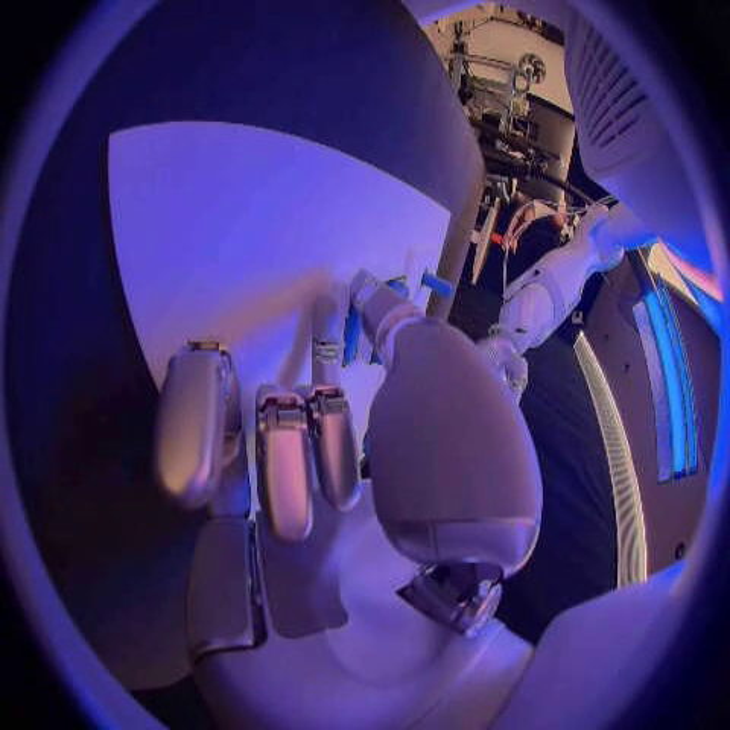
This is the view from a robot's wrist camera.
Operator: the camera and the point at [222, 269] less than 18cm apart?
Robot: Yes.
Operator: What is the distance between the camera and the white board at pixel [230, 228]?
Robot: 6.8cm.
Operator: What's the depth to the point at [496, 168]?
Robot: 44.8cm.
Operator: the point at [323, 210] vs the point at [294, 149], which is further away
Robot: The point at [323, 210].
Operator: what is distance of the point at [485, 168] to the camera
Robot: 45.3cm.
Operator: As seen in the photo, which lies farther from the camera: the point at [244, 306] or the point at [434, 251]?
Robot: The point at [434, 251].
